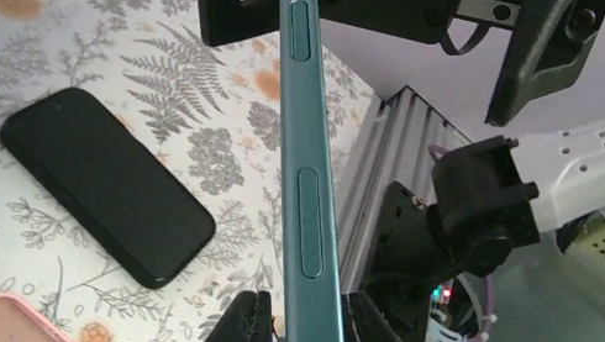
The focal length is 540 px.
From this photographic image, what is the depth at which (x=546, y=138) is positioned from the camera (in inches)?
15.94

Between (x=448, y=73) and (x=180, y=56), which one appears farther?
(x=448, y=73)

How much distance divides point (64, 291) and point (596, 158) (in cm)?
35.9

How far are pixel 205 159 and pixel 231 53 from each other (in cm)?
15.2

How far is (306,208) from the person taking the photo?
0.266ft

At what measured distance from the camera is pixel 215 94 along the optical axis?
1.618 ft

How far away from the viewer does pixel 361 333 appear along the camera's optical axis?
0.248ft

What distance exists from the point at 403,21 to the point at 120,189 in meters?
0.246

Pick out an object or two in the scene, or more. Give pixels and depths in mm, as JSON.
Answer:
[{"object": "phone", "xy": [108, 187], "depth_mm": 357}]

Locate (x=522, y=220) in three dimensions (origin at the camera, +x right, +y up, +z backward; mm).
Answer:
(161, -35, -398)

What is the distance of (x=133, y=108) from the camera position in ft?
1.391

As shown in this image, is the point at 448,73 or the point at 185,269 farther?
the point at 448,73

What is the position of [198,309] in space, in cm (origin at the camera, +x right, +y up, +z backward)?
(-7.0, -9.2, -36.4)

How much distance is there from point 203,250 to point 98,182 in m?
0.089

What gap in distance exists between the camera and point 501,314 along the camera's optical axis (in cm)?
58.0

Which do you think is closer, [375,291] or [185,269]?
[185,269]

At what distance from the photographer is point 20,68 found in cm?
37.7

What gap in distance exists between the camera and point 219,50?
533mm
